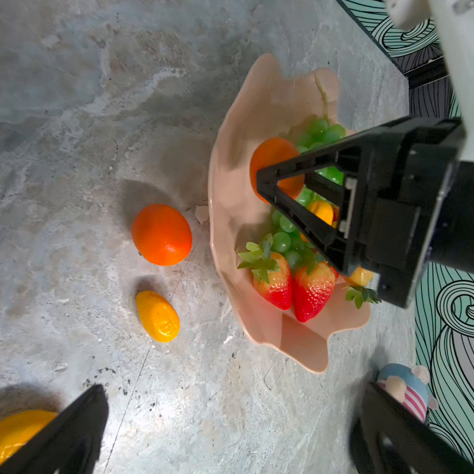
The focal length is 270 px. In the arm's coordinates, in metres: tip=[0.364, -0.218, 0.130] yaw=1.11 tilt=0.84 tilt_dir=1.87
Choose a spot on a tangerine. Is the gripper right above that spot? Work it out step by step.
Tangerine: at (162, 237)
Spot straight below the gripper: (122, 331)
Offset right in the picture ≈ 0.014 m
Offset up in the picture ≈ 0.060 m
Picture right, in the arm's axes = (cos(yaw), sin(yaw)) = (cos(1.11), sin(1.11)) = (0.445, 0.896)
Picture up, in the arm's axes = (-sin(yaw), cos(yaw)) = (-0.896, 0.445)
Move = offset right · picture right + offset up · picture up = 0.014 · (0.445, 0.896) + 0.060 · (-0.896, 0.445) = (-0.048, 0.039) m
Goal = tip + move = (0.364, -0.218) + (-0.048, 0.039) = (0.316, -0.179) m
Distance to move = √((-0.048)² + 0.039²) = 0.062 m
Lined up (within 0.02 m)? 0.062 ≥ 0.02, so no
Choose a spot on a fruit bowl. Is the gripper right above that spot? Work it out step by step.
Fruit bowl: at (273, 326)
Spot straight below the gripper: (122, 331)
Offset right in the picture ≈ 0.112 m
Offset up in the picture ≈ -0.006 m
Picture right, in the arm's axes = (cos(yaw), sin(yaw)) = (cos(1.11), sin(1.11)) = (0.445, 0.896)
Picture up, in the arm's axes = (-sin(yaw), cos(yaw)) = (-0.896, 0.445)
Move = offset right · picture right + offset up · picture up = 0.112 · (0.445, 0.896) + (-0.006) · (-0.896, 0.445) = (0.055, 0.098) m
Goal = tip + move = (0.364, -0.218) + (0.055, 0.098) = (0.419, -0.120) m
Distance to move = √(0.055² + 0.098²) = 0.112 m
Lined up (within 0.02 m)? 0.112 ≥ 0.02, so no
